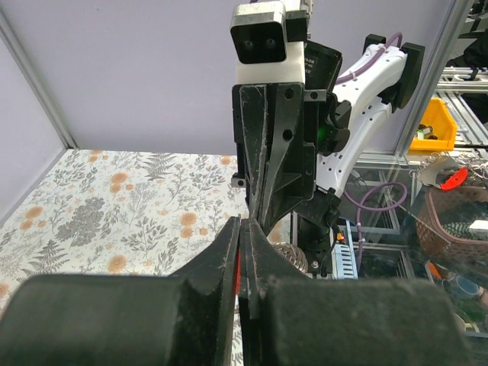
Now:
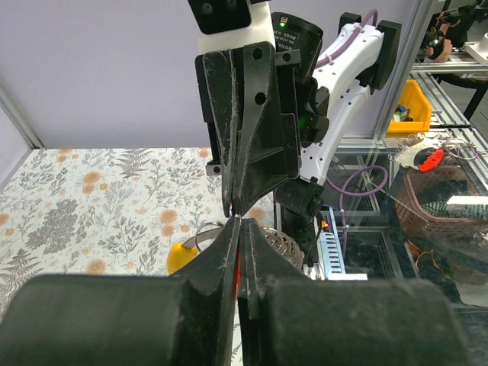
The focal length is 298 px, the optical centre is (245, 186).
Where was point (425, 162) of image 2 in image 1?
[448, 181]
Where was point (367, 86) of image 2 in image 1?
[389, 104]
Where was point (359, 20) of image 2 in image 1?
[384, 41]
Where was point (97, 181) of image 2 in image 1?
[123, 182]
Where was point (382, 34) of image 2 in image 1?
[405, 55]
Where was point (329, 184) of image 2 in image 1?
[346, 197]
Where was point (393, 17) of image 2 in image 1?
[418, 36]
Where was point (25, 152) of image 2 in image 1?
[60, 151]
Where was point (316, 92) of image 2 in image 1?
[337, 106]
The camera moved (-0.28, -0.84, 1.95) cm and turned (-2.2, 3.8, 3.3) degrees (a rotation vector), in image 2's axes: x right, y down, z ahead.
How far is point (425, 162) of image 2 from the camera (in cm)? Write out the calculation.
In image 1: (448, 181)
Lens distortion: small
Corrected for the turn = (448, 181) rotated by (2.2, -3.8, -3.3) degrees = (420, 159)
Disparity in x = 420 - 425 = -5 px, too small to triangulate
Estimated depth ≈ 77.3 cm
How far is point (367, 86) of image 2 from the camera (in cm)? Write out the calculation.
In image 1: (389, 104)
Lens distortion: small
Corrected for the turn = (389, 104) rotated by (2.2, -3.8, -3.3) degrees = (362, 87)
Disparity in x = 362 - 367 = -5 px, too small to triangulate
Estimated depth ≈ 50.9 cm
